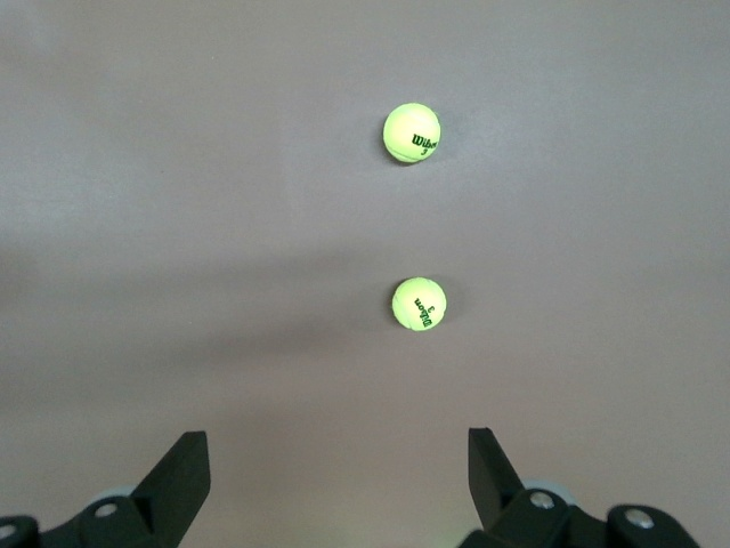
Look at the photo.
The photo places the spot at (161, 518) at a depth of 4.6 inches.
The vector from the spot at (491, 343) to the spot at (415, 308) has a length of 5.5 inches.
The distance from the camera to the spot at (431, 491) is 25.8 inches.
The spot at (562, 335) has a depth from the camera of 23.9 inches.
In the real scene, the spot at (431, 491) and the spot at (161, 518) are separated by 24.2 inches, point to point.
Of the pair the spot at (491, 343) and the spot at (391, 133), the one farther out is the spot at (491, 343).
